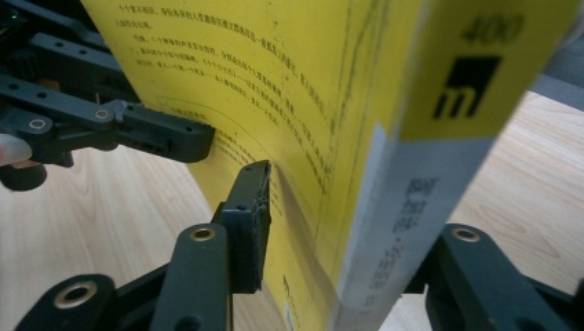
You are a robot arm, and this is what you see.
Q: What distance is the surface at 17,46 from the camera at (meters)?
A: In camera coordinates, the surface at 17,46 has a depth of 0.139 meters.
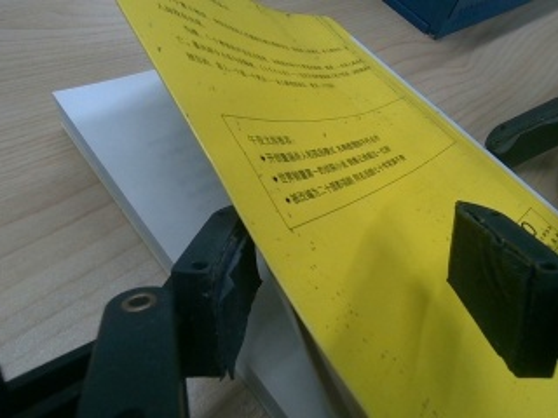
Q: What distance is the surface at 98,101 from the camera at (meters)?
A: In camera coordinates, the surface at 98,101 has a depth of 0.167 meters.
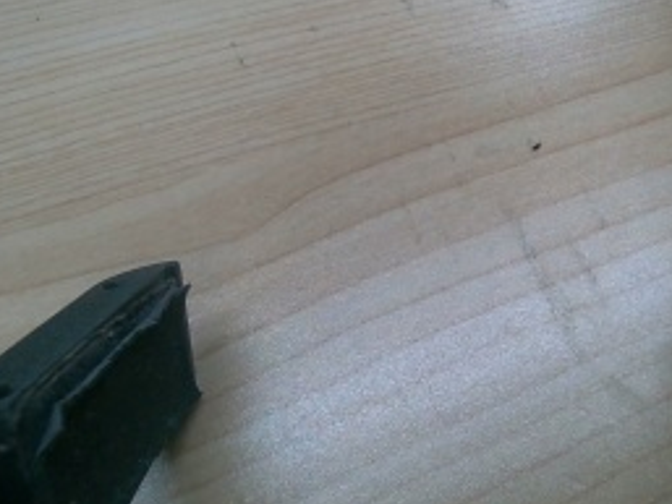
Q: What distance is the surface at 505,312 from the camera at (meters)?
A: In camera coordinates, the surface at 505,312 has a depth of 0.101 meters.
